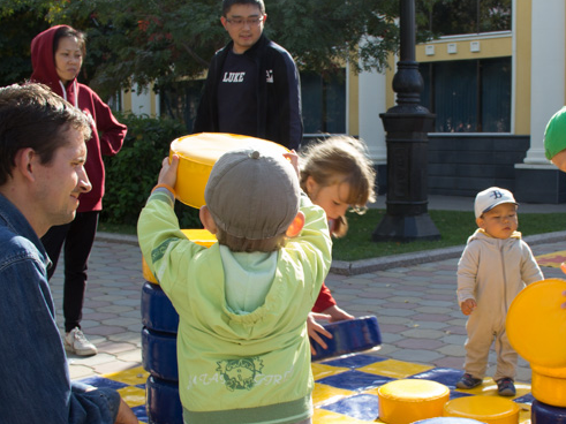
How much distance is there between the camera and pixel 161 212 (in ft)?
7.35

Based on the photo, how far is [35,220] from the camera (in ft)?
7.09

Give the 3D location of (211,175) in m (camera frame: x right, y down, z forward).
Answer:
(-0.18, -0.09, 2.08)

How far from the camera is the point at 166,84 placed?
16.6 metres

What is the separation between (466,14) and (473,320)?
601 inches

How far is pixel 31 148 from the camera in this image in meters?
2.09

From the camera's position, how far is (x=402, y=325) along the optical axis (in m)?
5.81

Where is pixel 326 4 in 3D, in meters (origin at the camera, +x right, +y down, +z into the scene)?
(0.61, -2.88, 11.23)

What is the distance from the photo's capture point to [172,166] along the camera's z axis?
2440 millimetres

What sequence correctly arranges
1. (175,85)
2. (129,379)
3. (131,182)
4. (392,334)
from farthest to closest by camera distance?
1. (175,85)
2. (131,182)
3. (392,334)
4. (129,379)

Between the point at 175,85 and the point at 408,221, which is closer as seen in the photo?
the point at 408,221

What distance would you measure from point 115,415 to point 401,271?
6.28m

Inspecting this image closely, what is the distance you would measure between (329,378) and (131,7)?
8764mm

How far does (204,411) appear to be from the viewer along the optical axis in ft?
6.72

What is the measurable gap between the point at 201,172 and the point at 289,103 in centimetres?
260

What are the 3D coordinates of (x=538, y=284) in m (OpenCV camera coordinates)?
(1.02, 0.29, 3.15)

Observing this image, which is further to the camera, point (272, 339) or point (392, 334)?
point (392, 334)

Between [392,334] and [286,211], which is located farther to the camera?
[392,334]

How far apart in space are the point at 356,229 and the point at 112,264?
3683 millimetres

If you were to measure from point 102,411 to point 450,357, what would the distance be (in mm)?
3244

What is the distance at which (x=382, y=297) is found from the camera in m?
6.90

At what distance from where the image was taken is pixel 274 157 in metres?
2.07

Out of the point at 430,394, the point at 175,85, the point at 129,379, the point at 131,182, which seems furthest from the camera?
the point at 175,85
